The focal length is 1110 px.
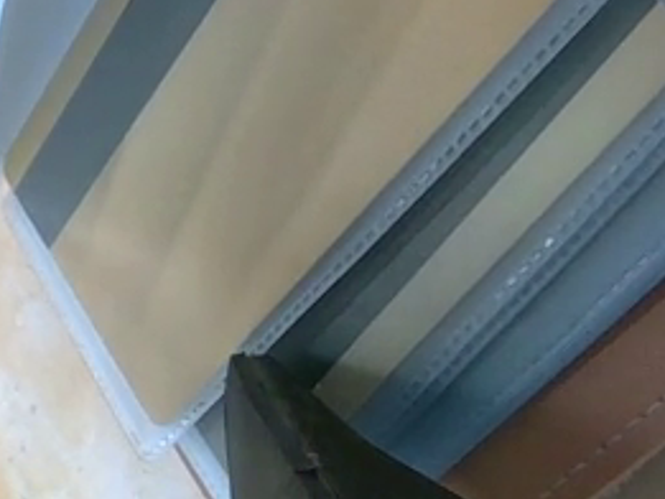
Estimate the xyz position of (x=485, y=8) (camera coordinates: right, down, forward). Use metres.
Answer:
(0.017, -0.027, 0.131)

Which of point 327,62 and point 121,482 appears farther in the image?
point 121,482

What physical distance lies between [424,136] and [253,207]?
0.086ft

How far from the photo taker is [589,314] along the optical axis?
12.9cm

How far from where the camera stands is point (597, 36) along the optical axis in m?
0.125

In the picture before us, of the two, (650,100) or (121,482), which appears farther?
(121,482)

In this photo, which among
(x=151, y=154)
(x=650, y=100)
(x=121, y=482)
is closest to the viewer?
(x=650, y=100)

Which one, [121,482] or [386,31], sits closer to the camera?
[386,31]

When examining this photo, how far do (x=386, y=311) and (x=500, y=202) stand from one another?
0.066ft

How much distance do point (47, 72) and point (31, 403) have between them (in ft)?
0.211

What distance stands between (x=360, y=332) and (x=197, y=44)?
0.148 ft

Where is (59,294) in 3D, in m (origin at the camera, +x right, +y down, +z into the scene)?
(-0.043, 0.007, 0.171)

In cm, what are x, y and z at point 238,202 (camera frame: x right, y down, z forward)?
(-1.3, -0.6, 15.0)

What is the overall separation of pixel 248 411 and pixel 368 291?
2.2 cm

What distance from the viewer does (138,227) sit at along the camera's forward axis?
0.526ft

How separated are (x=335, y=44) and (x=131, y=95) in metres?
0.034

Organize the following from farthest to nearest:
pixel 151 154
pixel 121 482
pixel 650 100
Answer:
pixel 121 482 → pixel 151 154 → pixel 650 100

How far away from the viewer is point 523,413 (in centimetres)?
13.4

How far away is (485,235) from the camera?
134mm

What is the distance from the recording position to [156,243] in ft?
0.520

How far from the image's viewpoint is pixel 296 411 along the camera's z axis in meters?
0.120

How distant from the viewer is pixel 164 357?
160 millimetres

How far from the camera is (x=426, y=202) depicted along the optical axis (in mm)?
137
